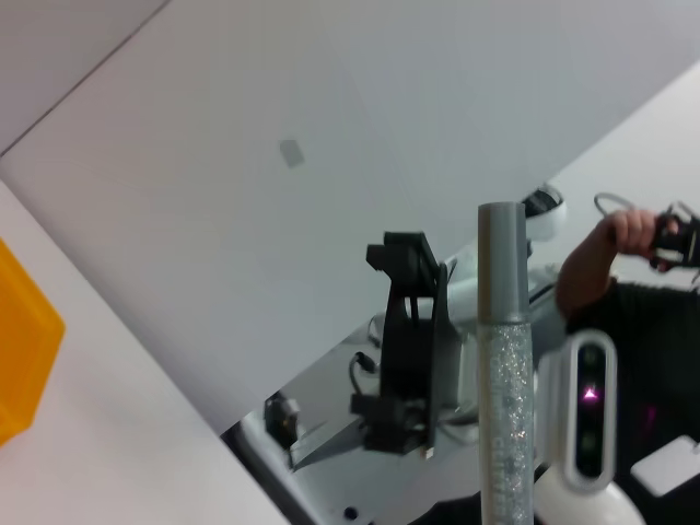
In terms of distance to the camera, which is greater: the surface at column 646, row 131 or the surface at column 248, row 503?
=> The surface at column 646, row 131
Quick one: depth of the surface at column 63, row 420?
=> ~21.8 inches
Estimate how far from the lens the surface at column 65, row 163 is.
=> ~29.2 inches
